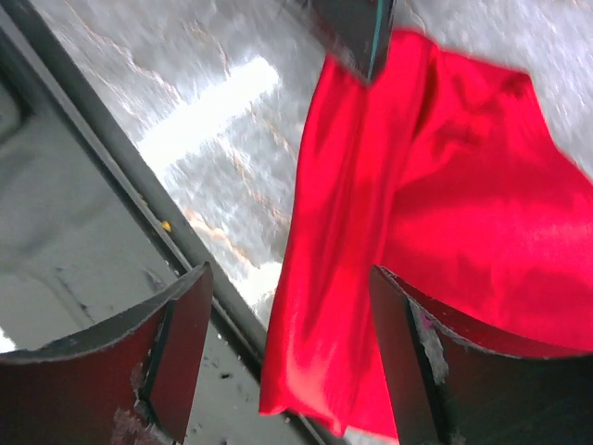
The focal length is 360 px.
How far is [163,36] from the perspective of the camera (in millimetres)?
188

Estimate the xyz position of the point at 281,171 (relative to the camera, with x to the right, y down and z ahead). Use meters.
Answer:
(-0.008, -0.028, 0.201)

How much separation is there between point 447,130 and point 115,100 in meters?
0.180

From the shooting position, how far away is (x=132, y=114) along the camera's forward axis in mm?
197

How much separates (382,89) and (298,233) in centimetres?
8.5

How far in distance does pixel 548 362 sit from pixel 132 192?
208 millimetres

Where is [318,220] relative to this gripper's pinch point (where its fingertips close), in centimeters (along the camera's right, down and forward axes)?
(1.4, -2.2, 4.6)

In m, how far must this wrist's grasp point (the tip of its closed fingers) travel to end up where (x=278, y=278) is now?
0.066

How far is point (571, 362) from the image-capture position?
4.3cm

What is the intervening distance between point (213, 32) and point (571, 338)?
0.878ft

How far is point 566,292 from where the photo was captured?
20.8cm

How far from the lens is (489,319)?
0.700 feet

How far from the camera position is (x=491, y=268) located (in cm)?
20.7

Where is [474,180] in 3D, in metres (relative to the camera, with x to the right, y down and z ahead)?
(0.099, -0.024, 0.197)

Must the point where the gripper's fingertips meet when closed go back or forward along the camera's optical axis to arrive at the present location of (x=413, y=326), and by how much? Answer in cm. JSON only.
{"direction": "back", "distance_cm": 5.4}

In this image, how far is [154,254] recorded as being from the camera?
0.699ft

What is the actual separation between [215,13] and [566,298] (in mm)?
251

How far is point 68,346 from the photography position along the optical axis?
0.071 metres

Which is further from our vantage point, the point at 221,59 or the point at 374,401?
the point at 374,401

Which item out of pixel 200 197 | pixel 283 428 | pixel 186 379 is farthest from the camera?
pixel 283 428

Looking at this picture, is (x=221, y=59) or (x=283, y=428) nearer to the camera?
(x=221, y=59)

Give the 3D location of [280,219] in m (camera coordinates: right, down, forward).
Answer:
(-0.008, -0.002, 0.206)

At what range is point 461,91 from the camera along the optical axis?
187mm

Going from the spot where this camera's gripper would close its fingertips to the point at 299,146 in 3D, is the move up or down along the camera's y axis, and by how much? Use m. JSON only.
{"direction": "up", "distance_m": 0.062}

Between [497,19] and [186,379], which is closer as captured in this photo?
[186,379]

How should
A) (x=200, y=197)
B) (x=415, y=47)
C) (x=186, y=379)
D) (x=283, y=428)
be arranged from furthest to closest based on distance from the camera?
1. (x=283, y=428)
2. (x=200, y=197)
3. (x=415, y=47)
4. (x=186, y=379)

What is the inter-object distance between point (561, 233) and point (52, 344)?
237 mm
